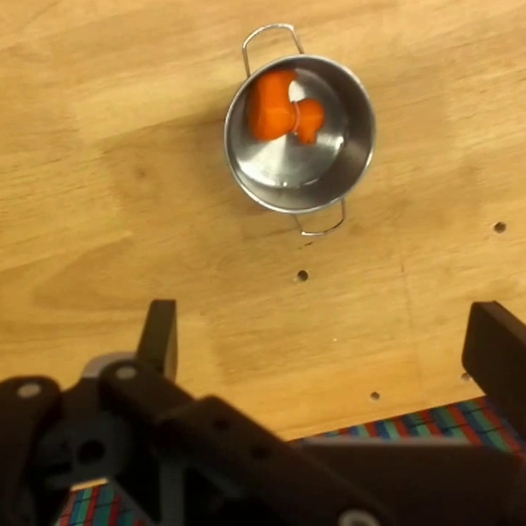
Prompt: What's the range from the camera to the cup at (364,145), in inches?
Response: approximately 14.7in

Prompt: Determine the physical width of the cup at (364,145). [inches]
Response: approximately 4.1in

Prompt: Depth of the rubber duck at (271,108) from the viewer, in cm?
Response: approximately 35.3cm

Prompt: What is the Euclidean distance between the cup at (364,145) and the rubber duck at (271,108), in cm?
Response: approximately 7.1cm

